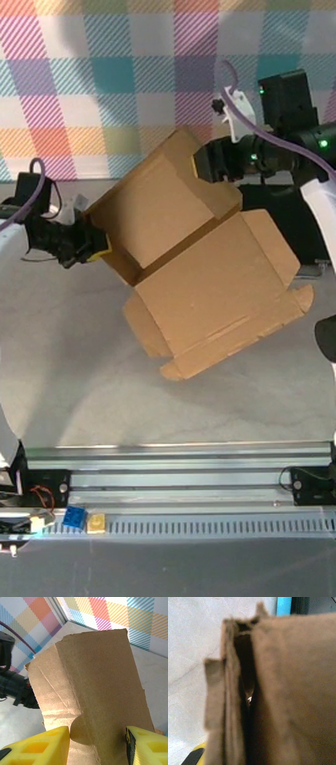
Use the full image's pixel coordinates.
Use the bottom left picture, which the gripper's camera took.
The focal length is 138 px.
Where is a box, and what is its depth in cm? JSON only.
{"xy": [89, 684], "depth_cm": 8.6}
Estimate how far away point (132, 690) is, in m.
0.115
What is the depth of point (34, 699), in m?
0.311
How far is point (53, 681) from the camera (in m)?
0.092
